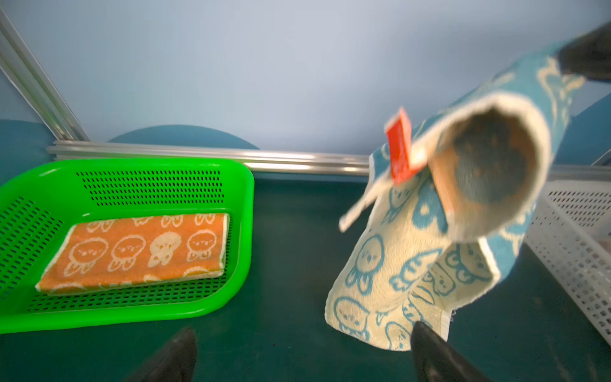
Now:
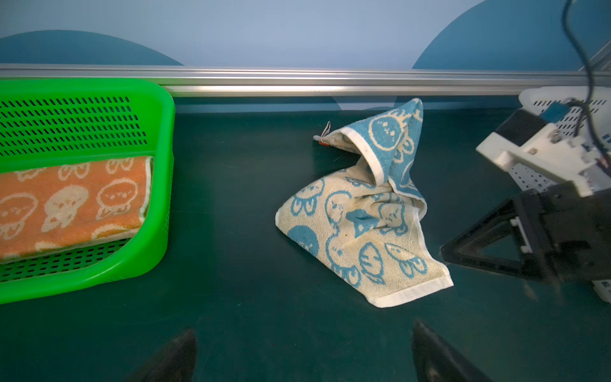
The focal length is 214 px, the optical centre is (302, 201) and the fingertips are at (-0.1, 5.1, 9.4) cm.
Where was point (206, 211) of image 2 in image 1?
[259, 261]
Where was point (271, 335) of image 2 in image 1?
[317, 379]
